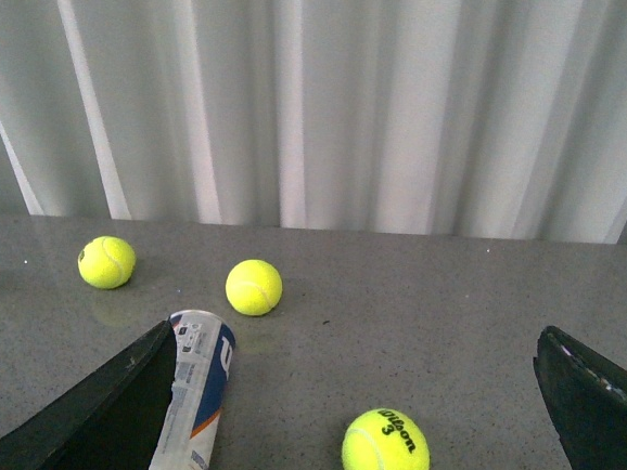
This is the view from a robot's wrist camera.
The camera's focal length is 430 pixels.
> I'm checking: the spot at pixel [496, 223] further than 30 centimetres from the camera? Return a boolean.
true
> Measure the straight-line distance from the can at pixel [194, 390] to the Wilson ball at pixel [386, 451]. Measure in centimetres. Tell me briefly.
It comes to 15.8 centimetres.
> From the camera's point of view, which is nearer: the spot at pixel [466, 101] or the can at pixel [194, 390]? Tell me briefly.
The closer one is the can at pixel [194, 390].
